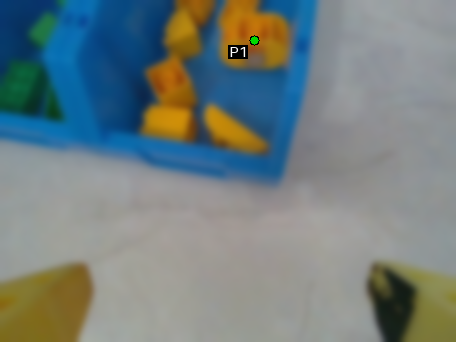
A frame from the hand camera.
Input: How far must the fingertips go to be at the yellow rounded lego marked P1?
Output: 8.5 inches
